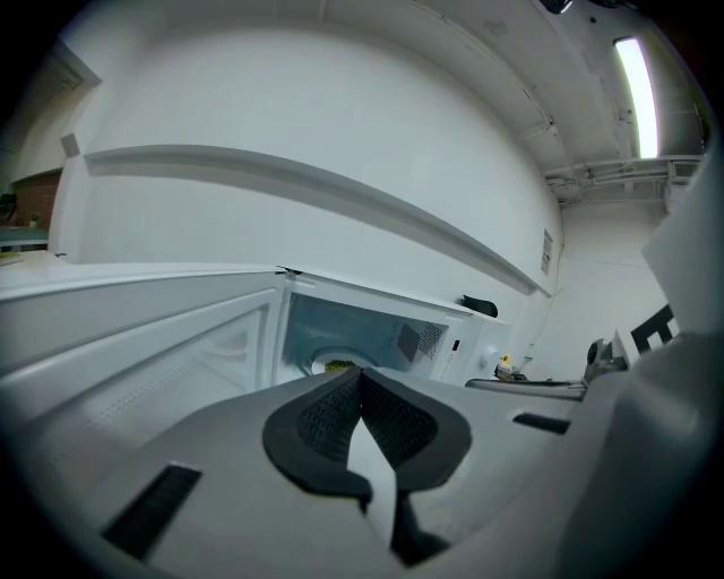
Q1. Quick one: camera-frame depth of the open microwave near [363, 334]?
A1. 54.8 cm

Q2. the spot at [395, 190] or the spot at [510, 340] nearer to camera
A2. the spot at [395, 190]

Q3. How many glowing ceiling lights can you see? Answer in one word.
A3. One

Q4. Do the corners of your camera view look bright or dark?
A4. The corners of the view are dark, almost black.

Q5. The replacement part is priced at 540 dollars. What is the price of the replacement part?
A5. The replacement part is priced at 540 dollars.

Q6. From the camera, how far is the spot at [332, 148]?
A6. 74.0 cm

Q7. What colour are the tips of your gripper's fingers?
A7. The tips of my gripper's fingers are black.

